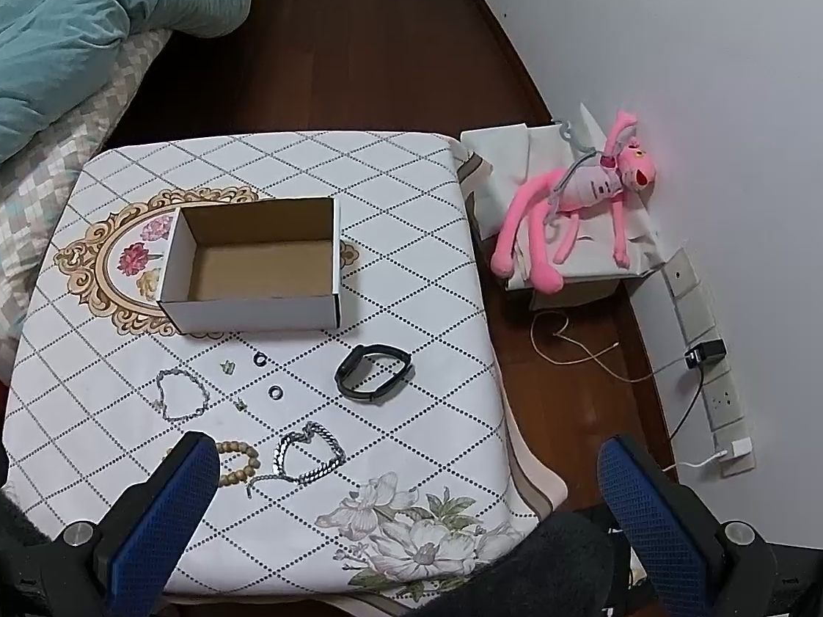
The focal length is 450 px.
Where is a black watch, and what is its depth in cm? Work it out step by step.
Pixel: (361, 352)
Edge pixels: (335, 373), (410, 373)
Size in the image = 410 - 335 = 75 px
True size: about 7.5 cm
Distance from the camera = focal length * true size / size in the image = 450 * 7.5 / 75 = 45.0 cm
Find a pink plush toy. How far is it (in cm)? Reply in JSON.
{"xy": [622, 170], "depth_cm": 82.9}
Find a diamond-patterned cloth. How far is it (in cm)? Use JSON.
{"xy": [434, 491], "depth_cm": 40.4}
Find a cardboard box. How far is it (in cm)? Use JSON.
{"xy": [243, 266], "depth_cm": 49.5}
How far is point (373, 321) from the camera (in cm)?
48.2
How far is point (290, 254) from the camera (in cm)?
51.0
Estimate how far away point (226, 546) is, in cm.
35.5
